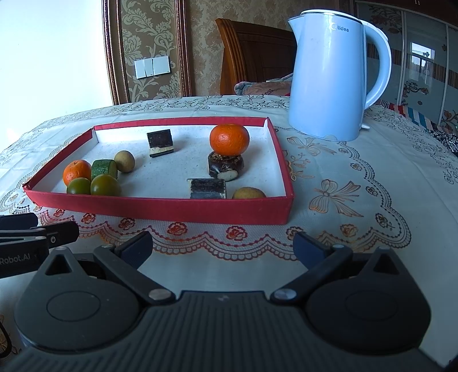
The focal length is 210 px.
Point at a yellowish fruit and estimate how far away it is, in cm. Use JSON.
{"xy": [244, 193], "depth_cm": 18.2}
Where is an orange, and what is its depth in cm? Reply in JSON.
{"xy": [229, 140], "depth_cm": 22.0}
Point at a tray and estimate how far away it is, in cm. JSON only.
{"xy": [156, 189], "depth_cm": 23.4}
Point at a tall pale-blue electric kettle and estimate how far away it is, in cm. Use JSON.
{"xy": [329, 100], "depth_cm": 31.0}
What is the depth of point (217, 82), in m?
1.208
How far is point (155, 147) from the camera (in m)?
0.277
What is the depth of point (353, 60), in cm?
26.4
